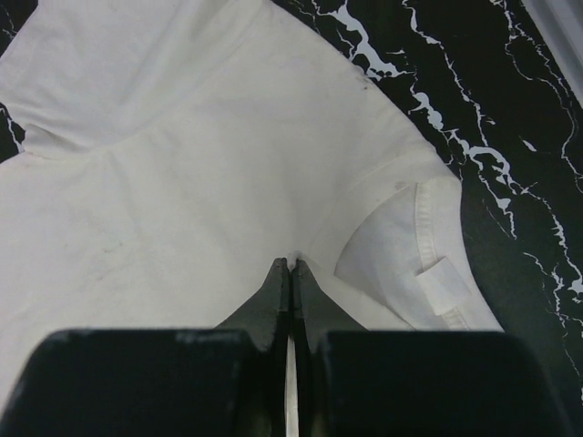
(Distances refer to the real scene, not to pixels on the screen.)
Straight-line distance, the spot at pixel [167, 96] to the spot at pixel [372, 191]?

0.169 m

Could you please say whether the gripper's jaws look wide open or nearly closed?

Nearly closed

At what distance from the camera does the point at [428, 264] appear?

0.241 m

Which of these is closer to the viewer: the spot at pixel [2, 136] or the spot at pixel [386, 66]?

the spot at pixel [386, 66]

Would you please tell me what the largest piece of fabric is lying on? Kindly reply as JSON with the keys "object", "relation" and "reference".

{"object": "cream garment", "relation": "on", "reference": "black marble-patterned surface"}

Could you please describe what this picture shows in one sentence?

A cream-coloured garment with a small pale tag lies spread on a black surface with white marble-like veins, with a dark gripper in the foreground.

